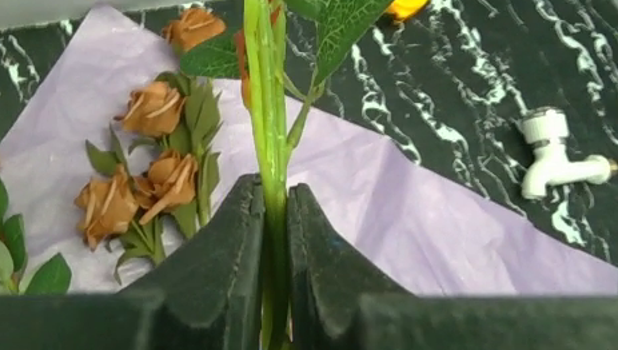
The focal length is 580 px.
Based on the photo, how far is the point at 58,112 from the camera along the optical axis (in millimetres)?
416

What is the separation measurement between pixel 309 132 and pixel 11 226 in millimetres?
231

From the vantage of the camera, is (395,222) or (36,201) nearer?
(36,201)

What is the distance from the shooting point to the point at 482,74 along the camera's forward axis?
0.581 meters

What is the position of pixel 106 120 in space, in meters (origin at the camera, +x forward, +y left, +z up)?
(0.426, 0.153, 0.041)

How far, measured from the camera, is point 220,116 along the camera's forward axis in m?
0.460

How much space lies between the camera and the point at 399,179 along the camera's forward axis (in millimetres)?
489

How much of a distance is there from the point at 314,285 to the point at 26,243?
1.155 ft

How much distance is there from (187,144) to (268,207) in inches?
12.40

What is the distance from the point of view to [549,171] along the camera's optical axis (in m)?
0.541

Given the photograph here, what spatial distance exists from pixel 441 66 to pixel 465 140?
0.079 m

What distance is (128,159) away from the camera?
42.2 cm

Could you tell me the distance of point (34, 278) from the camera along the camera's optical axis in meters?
0.344

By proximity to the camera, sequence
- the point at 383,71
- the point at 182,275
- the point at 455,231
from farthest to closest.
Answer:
the point at 383,71 → the point at 455,231 → the point at 182,275

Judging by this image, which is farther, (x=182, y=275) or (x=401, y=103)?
(x=401, y=103)

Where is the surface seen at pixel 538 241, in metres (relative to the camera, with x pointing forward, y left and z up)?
(0.534, -0.207, -0.058)

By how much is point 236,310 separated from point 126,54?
1.372ft

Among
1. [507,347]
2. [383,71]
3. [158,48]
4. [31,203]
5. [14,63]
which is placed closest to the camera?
[507,347]

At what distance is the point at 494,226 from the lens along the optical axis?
1.704 ft

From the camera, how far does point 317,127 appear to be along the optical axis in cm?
47.9

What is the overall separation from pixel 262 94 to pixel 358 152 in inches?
13.61

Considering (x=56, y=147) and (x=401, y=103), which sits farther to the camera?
(x=401, y=103)

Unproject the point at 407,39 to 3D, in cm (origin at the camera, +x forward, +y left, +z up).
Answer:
(56.1, -9.7, 13.3)
